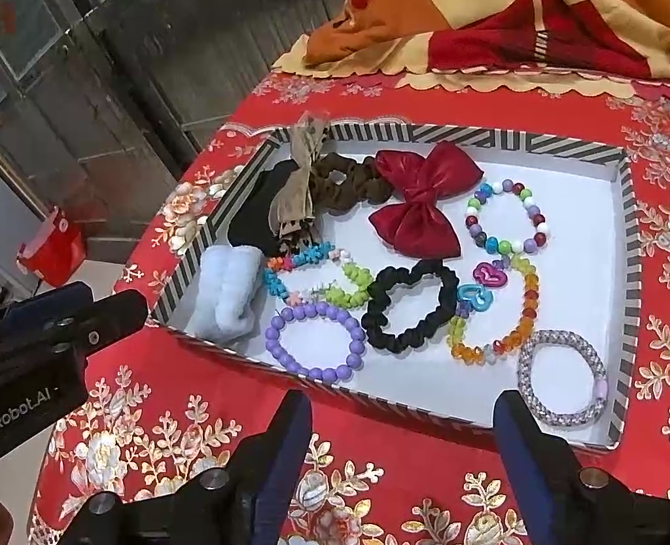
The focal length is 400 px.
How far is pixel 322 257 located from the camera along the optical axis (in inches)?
12.21

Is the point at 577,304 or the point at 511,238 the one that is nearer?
the point at 577,304

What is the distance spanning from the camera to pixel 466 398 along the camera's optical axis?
0.22 meters

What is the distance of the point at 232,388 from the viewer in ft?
0.92

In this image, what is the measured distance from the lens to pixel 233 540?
61mm

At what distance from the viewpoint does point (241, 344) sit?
0.960 feet

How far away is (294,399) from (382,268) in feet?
0.64

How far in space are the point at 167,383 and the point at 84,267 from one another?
226.5 cm

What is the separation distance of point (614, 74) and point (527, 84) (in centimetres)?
11.8

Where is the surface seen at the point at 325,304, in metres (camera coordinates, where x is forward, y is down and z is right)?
(0.283, 0.023, -0.007)

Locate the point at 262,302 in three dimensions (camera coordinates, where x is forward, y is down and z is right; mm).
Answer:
(310, 23, -56)

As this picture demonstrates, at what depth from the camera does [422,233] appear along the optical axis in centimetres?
28.2

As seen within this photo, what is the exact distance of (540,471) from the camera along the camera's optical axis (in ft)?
0.22

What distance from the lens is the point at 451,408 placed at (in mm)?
218

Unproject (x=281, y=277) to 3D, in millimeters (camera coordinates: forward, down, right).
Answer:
(322, 4, -43)

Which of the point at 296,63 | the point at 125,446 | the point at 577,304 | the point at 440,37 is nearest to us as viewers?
the point at 577,304

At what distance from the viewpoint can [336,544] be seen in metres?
0.20

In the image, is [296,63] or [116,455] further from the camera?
[296,63]

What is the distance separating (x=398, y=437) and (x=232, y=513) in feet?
0.56

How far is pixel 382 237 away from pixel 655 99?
0.36 metres

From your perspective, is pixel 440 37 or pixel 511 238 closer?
pixel 511 238

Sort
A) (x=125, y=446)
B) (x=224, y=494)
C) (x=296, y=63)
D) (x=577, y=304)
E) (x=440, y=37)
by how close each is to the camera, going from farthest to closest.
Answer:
(x=296, y=63), (x=440, y=37), (x=125, y=446), (x=577, y=304), (x=224, y=494)

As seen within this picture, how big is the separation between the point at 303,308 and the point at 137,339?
0.18 meters
